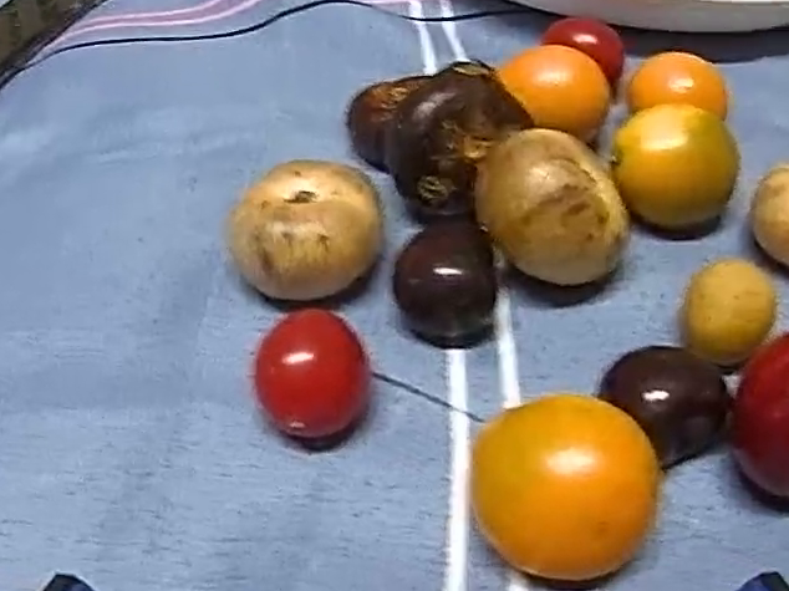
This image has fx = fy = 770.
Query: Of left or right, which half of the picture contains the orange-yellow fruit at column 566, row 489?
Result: Right
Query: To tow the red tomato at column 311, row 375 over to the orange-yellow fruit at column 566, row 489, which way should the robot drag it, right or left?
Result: Right
